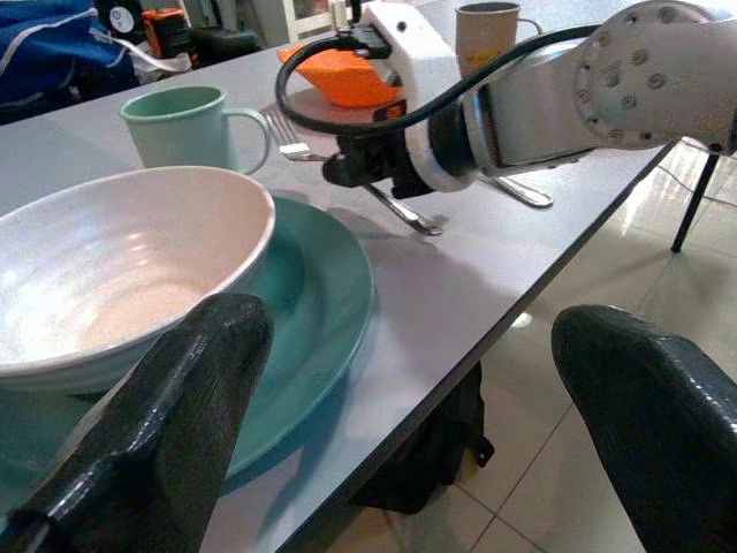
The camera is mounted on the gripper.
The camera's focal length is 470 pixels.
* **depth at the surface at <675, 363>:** 70 millimeters
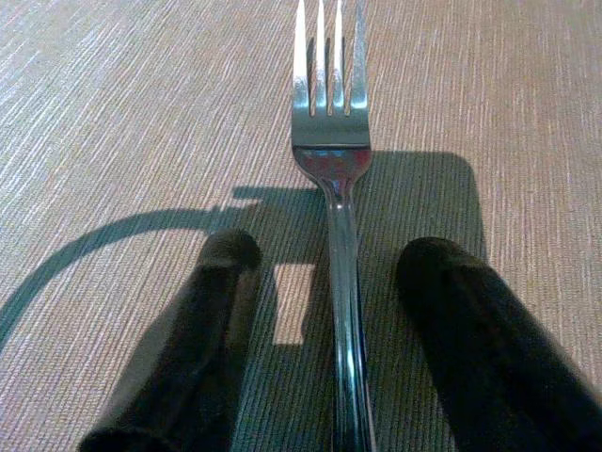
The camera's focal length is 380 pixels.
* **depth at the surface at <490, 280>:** 78 millimeters
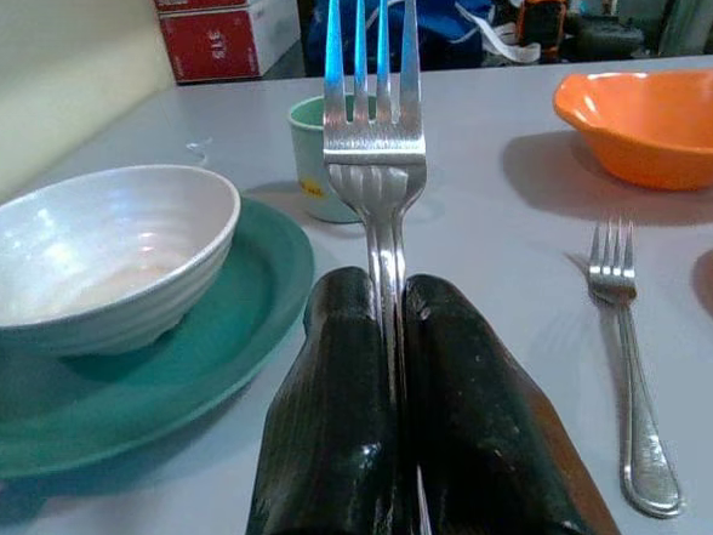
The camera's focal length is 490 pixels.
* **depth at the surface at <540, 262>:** 317 millimeters
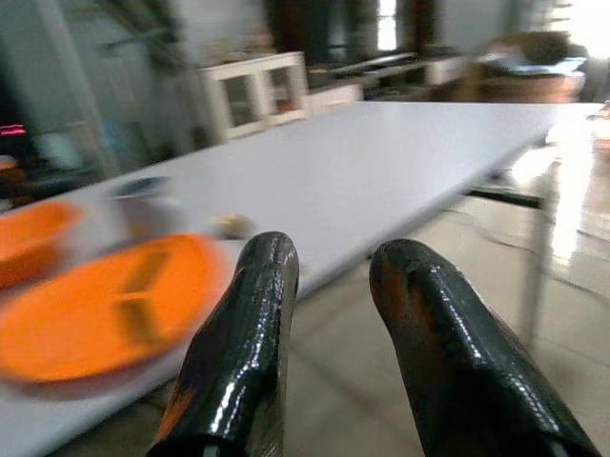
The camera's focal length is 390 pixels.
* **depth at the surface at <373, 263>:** 99 millimeters
